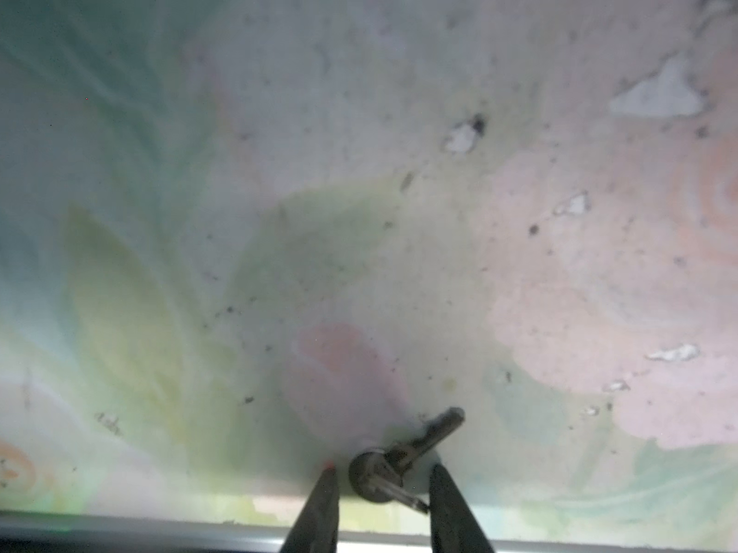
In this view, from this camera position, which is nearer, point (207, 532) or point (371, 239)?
point (371, 239)

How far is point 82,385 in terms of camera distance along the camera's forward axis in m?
0.09

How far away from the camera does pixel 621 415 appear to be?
0.256 ft

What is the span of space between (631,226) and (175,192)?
0.312 feet

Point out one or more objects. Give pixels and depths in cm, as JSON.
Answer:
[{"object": "key", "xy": [430, 435], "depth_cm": 8.4}]

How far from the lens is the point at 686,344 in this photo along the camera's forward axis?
0.07 m

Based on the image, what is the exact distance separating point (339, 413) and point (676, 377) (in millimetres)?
87

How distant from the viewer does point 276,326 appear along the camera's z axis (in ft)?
0.25

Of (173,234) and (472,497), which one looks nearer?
(173,234)

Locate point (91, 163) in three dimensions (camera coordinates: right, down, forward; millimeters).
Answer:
(-56, -21, 67)

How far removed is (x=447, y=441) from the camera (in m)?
0.09

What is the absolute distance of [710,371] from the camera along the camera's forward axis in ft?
0.24

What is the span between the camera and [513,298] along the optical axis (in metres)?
0.07

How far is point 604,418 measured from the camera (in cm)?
7.9

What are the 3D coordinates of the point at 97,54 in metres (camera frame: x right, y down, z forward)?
(-0.048, -0.037, 0.061)

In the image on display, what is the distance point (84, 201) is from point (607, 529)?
16.8 centimetres

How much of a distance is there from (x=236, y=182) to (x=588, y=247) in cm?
7.5
